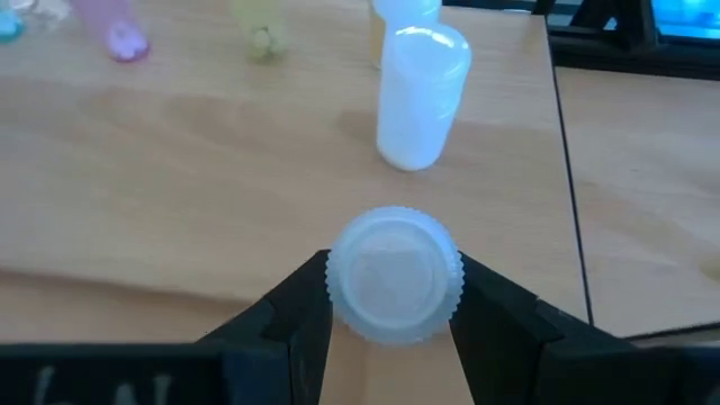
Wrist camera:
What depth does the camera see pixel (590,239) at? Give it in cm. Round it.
21 centimeters
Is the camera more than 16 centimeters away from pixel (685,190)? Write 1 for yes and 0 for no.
1
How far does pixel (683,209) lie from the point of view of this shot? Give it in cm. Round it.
21 centimeters
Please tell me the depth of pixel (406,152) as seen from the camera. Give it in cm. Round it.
17 centimeters
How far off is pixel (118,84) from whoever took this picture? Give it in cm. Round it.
21 centimeters
